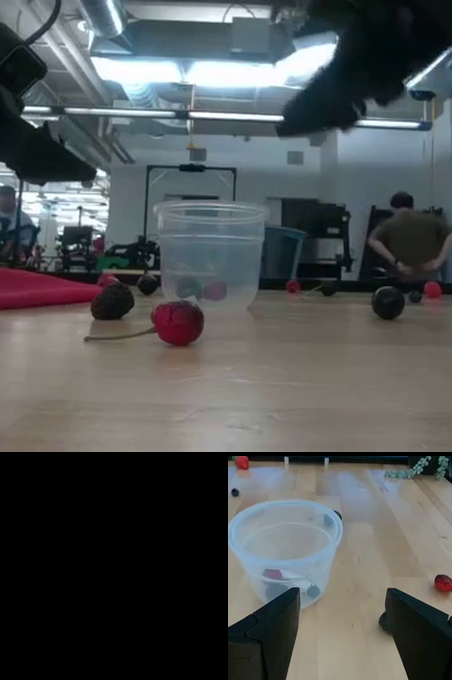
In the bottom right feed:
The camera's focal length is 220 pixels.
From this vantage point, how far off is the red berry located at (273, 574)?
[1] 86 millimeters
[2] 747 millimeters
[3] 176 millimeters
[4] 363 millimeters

3

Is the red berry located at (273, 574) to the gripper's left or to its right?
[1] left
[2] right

1

